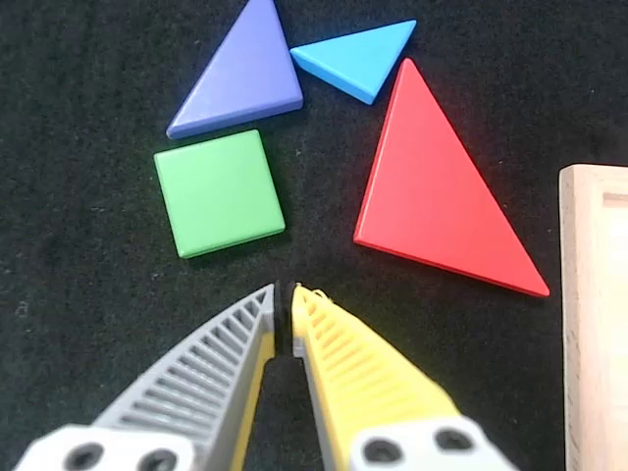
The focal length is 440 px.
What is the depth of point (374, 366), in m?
0.097
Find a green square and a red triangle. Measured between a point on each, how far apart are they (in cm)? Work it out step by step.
Green square: pixel (220, 193), depth ≈ 15.7 cm
Red triangle: pixel (432, 201), depth ≈ 16.4 cm
Difference across the image ≈ 7.7 cm
Depth difference = 16.4 − 15.7 = 0.7 cm
Straight-line distance = √(difference across the image² + depth difference²) = √(7.7² + 0.7²) = 7.7 cm
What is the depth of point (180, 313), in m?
0.161
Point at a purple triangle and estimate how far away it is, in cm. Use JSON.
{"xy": [246, 78], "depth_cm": 16.4}
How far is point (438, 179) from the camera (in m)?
0.166
